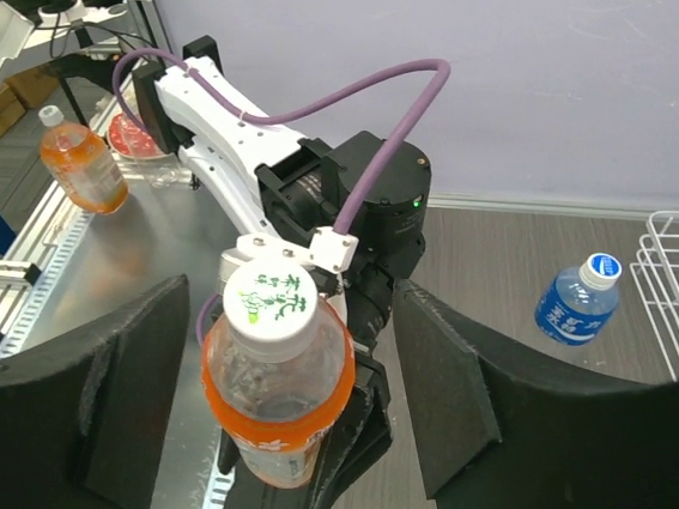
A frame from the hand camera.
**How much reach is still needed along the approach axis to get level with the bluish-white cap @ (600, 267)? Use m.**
approximately 0.175 m

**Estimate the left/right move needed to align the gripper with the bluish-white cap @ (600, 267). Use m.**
right by 0.289 m

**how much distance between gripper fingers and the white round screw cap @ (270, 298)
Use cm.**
approximately 1.0 cm

